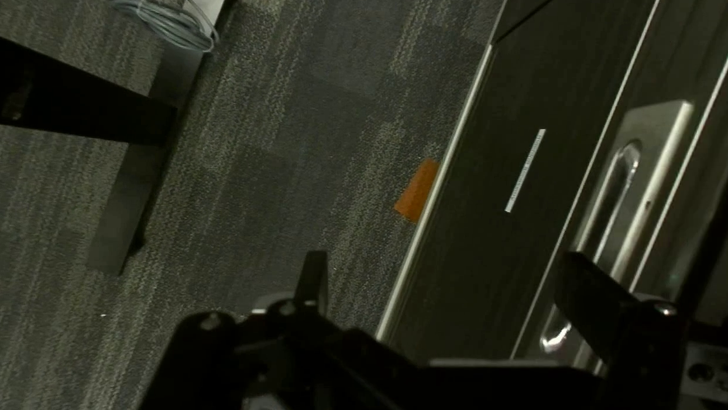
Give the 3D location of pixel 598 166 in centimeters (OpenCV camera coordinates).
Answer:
(17.7, -2.9, 32.4)

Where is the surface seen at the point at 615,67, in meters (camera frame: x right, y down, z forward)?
(0.204, -0.112, 0.349)

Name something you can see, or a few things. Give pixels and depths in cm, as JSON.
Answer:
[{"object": "drawer handle", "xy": [610, 199], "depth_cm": 29.4}]

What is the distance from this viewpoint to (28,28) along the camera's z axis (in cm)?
85.7

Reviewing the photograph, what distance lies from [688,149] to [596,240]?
0.257 feet

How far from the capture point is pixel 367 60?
0.914 m

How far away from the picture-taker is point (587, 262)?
14.6 centimetres

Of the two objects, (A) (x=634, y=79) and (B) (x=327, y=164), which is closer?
(A) (x=634, y=79)

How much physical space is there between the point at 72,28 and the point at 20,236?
1.447 ft

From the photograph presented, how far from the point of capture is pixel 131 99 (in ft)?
2.170

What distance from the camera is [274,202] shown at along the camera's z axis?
3.045ft

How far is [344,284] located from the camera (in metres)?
0.959

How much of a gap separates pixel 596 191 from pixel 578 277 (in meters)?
0.193

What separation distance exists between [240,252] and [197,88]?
0.356m

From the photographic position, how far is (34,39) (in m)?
0.860

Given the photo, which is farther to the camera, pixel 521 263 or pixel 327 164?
pixel 327 164

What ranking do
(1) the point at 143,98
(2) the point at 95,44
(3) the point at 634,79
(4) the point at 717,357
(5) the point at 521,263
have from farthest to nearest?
(2) the point at 95,44, (1) the point at 143,98, (5) the point at 521,263, (3) the point at 634,79, (4) the point at 717,357

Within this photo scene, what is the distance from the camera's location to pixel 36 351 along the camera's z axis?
914mm
